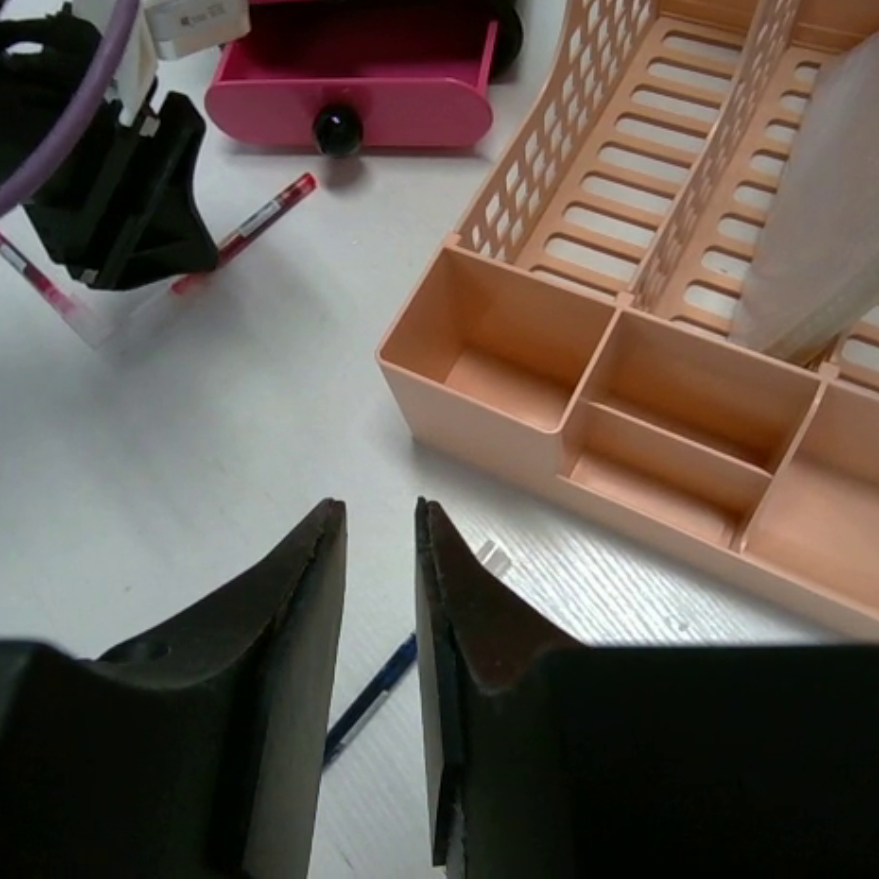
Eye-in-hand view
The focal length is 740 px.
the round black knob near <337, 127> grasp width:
2.7 cm
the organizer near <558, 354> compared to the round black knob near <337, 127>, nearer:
the organizer
